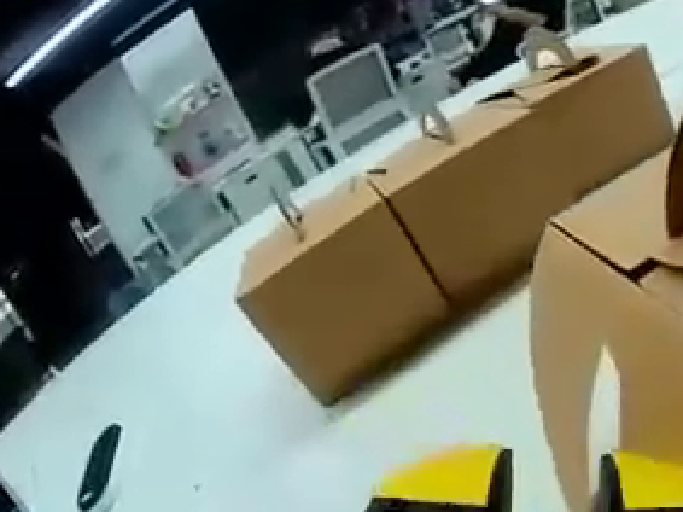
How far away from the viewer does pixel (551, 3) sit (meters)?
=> 2.053 m
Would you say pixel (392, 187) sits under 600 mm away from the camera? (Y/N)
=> Y
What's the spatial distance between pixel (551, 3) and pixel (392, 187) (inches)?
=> 90.8 in
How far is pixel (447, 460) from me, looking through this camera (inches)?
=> 4.2 in
